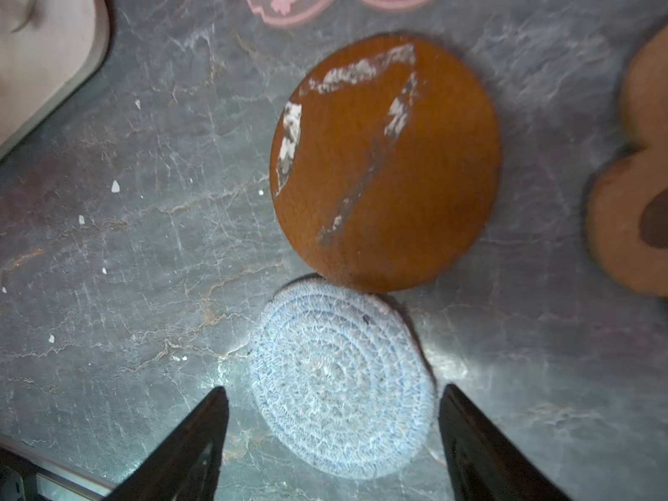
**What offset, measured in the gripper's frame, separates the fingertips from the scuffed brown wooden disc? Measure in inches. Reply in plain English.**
It's 1.1 inches right, 2.3 inches up and 2.7 inches forward.

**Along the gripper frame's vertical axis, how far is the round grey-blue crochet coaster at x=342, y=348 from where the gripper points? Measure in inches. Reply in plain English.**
In the tool frame, the vertical correction needed to align with the round grey-blue crochet coaster at x=342, y=348 is 1.2 inches down.

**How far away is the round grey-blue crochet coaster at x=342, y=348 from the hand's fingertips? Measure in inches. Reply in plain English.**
Roughly 2.5 inches.

